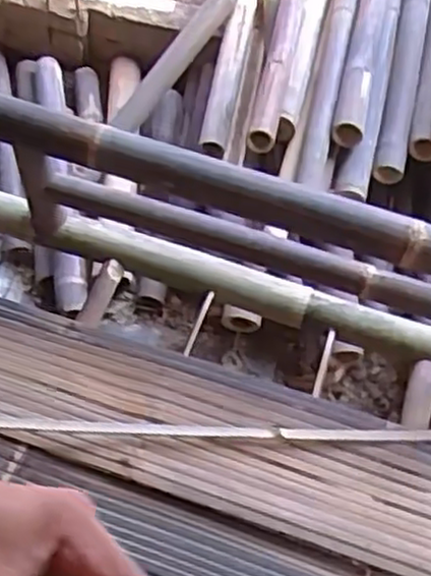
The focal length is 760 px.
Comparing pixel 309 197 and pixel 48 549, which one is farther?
pixel 309 197

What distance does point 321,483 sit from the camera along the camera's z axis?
1.106m

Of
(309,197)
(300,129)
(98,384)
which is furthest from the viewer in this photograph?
(300,129)

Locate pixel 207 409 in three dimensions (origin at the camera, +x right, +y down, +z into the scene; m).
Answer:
(-0.012, 0.181, 1.133)

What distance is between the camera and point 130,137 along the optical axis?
1046 mm

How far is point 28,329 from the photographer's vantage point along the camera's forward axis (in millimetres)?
1173

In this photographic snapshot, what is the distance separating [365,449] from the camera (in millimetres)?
1136

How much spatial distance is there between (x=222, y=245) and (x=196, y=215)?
0.063 metres

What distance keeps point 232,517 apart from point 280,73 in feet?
2.726

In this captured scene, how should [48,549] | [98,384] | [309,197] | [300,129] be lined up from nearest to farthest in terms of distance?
[48,549]
[309,197]
[98,384]
[300,129]

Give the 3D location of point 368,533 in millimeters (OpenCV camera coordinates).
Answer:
(215, 344, 1077)

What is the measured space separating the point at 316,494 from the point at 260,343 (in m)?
0.493

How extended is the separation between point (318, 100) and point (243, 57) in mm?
236

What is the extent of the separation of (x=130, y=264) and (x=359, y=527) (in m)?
0.549

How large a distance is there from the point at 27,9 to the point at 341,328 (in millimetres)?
1000

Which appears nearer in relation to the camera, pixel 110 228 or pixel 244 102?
pixel 110 228

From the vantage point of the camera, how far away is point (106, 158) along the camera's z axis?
105.0 cm

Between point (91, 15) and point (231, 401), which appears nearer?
point (231, 401)

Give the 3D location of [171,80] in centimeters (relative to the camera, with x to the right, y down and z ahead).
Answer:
(-9.9, -46.1, 166.8)

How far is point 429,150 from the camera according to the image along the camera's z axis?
152.7cm

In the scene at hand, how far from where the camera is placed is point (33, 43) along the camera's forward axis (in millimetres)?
1674

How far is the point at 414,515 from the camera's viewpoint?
1098 mm

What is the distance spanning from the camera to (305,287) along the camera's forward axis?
1.262 meters
